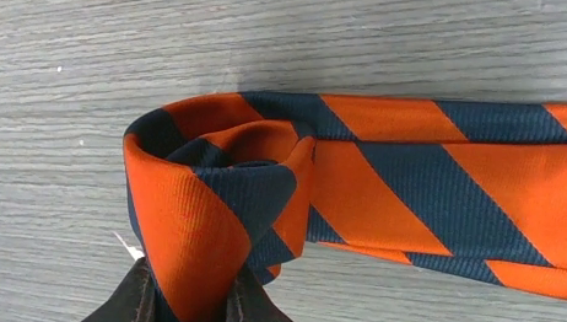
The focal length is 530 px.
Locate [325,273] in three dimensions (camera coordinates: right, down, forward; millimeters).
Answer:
(15, 40, 192)

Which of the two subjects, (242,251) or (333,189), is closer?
(242,251)

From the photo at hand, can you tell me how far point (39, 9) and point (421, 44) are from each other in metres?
0.141

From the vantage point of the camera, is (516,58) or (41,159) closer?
(516,58)

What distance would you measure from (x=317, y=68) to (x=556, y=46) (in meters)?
0.064

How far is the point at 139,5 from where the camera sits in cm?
18.8

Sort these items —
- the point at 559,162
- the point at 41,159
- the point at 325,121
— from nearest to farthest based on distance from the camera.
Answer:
the point at 559,162, the point at 325,121, the point at 41,159

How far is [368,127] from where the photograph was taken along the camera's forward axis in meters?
0.169

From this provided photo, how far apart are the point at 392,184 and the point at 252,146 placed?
44 millimetres

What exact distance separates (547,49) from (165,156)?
106mm

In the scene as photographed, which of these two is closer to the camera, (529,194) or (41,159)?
(529,194)

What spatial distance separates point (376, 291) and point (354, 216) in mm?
33

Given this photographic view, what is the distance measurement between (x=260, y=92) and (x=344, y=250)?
61mm

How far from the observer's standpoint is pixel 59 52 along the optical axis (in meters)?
0.202

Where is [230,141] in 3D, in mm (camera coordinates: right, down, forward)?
(-16, -5, 153)

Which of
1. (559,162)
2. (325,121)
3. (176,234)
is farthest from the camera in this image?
(325,121)

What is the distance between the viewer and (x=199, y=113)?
16.0 cm

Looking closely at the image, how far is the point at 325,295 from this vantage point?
19.4 centimetres

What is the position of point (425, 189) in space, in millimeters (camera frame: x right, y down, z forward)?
(41, 9, 164)

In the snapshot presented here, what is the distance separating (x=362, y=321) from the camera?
192mm

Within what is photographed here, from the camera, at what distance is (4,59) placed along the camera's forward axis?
8.33 inches

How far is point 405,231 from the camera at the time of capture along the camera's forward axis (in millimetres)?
169

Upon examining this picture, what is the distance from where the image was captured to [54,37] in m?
0.202
